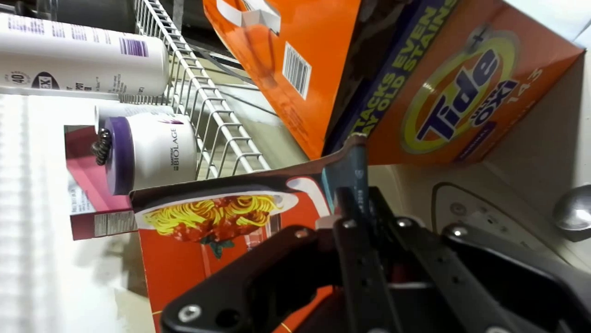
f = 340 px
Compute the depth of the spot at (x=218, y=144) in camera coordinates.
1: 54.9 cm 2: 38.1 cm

2

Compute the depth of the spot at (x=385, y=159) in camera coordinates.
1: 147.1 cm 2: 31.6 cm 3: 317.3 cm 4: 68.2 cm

2

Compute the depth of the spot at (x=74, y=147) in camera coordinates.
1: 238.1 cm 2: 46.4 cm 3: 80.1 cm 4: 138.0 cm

2

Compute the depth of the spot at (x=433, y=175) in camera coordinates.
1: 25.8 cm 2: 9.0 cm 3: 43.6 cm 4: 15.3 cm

3

